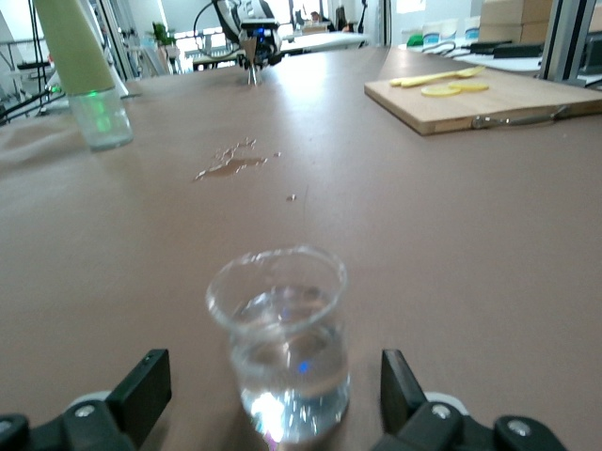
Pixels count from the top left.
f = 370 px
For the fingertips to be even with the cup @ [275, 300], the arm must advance 44 mm.
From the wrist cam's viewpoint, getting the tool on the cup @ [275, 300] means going up.
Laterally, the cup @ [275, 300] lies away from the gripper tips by 5 mm to the left.
